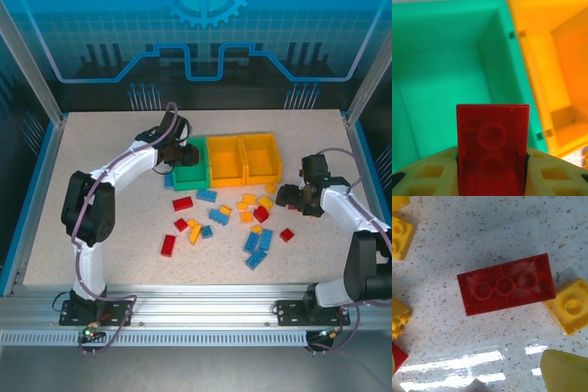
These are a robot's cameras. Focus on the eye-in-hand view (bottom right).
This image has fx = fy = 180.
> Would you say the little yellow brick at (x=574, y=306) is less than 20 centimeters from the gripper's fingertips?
yes
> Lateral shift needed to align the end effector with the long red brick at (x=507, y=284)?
It's 3.0 centimeters to the right.
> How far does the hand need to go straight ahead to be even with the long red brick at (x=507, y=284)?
5.2 centimeters or so.
